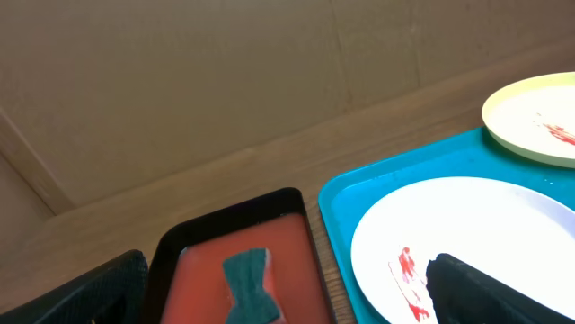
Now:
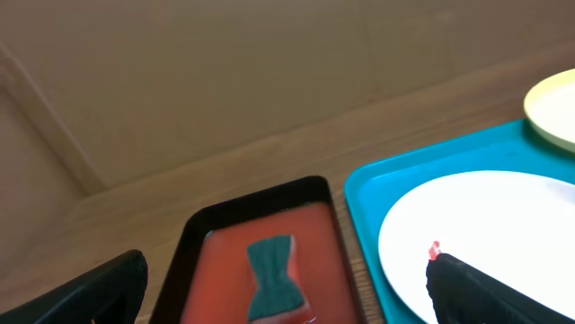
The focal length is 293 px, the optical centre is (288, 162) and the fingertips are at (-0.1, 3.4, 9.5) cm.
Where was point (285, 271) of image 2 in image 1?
[260, 284]
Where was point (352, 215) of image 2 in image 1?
[326, 225]
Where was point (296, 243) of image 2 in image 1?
[270, 256]
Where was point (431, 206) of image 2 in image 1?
[401, 213]
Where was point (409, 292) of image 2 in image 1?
[380, 300]
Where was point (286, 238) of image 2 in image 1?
[261, 252]
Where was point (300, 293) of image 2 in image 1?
[275, 307]
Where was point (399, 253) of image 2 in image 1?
[371, 261]
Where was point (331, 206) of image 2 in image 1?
[306, 217]
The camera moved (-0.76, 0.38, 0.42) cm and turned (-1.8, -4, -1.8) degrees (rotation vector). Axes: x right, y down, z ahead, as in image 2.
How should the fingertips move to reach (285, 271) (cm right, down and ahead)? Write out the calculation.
Match in image 1: (260, 284)
Lens distortion: small
With the camera's turn undone = (260, 284) rotated by (1.8, 4, 1.8) degrees = (277, 272)
Disparity in x = 277 - 285 = -8 px, too small to triangulate
Depth by eye ≈ 27.8 cm
Right of the camera = (x - centre x) × depth / focal length = (285 - 288) × 27.8 / 293 = -0.3 cm
Down from the camera = (y - centre y) × depth / focal length = (271 - 162) × 27.8 / 293 = 10.3 cm
From the fingertips = (right, down, depth) - fingertips = (-0.3, 10.3, 27.8) - (-0.1, 3.4, 9.5) = (-0.2, 6.9, 18.3) cm
Between the fingers? no
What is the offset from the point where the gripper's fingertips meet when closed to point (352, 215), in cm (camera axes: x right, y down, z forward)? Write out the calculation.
Match in image 1: (326, 225)
Lens distortion: small
With the camera's turn undone = (326, 225) rotated by (1.8, 4, 1.8) degrees = (345, 218)
Disparity in x = 345 - 352 = -7 px, too small to triangulate
Depth by eye ≈ 32.5 cm
Right of the camera = (x - centre x) × depth / focal length = (352 - 288) × 32.5 / 293 = 7.1 cm
Down from the camera = (y - centre y) × depth / focal length = (215 - 162) × 32.5 / 293 = 5.9 cm
From the fingertips = (right, down, depth) - fingertips = (7.1, 5.9, 32.5) - (-0.1, 3.4, 9.5) = (7.2, 2.5, 23.0) cm
Between the fingers? no
